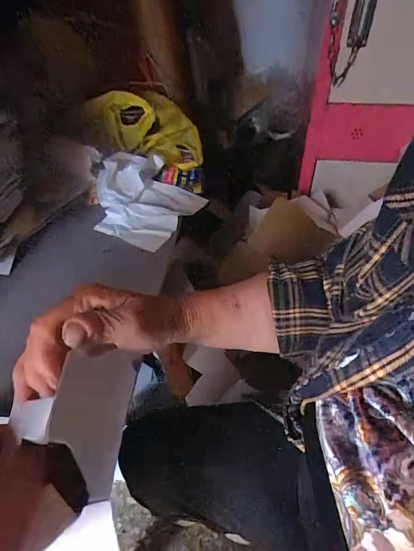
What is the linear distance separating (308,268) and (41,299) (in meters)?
0.46

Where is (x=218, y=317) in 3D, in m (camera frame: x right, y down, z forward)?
(0.010, 0.037, 0.300)

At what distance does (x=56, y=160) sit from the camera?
0.66 meters

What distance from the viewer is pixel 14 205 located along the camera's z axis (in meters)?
0.53

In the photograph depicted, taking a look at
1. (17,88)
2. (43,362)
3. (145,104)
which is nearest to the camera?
(43,362)

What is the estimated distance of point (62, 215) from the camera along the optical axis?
0.60 m

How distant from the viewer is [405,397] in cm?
17.4

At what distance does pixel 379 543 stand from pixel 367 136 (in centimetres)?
89.5

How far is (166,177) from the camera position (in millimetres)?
685

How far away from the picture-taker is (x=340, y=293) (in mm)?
288

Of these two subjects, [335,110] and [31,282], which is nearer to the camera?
[31,282]

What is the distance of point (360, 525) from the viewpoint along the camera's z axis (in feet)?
0.49

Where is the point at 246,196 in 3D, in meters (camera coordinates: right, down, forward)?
(0.105, -0.208, 0.943)

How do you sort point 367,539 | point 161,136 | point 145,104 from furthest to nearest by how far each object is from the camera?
1. point 161,136
2. point 145,104
3. point 367,539

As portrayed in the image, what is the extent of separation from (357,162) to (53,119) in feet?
2.23

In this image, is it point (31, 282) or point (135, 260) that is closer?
point (31, 282)

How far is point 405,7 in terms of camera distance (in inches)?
29.57

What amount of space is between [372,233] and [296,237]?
569 mm

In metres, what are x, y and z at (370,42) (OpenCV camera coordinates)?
(0.337, -0.476, 0.751)

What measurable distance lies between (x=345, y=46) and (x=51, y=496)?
0.86 m

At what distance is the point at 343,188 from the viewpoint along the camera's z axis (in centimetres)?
86.2

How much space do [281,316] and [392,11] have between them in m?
0.77

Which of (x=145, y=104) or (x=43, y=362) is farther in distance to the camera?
(x=145, y=104)
